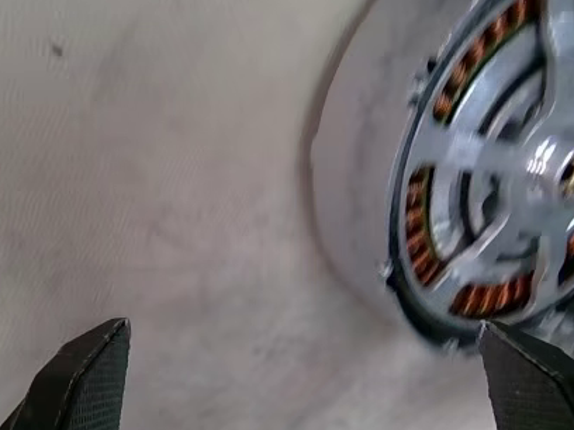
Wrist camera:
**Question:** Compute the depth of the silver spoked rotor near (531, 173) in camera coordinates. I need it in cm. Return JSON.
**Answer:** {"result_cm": 13.3}

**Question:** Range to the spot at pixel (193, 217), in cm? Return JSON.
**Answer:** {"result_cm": 11.8}

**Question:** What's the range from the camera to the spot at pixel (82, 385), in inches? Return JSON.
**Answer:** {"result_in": 3.0}

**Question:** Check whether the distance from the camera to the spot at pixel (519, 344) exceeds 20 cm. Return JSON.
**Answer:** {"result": false}

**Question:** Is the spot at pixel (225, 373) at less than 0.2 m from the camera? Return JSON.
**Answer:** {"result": true}

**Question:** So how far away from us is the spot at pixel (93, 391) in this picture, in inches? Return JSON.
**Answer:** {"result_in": 3.1}

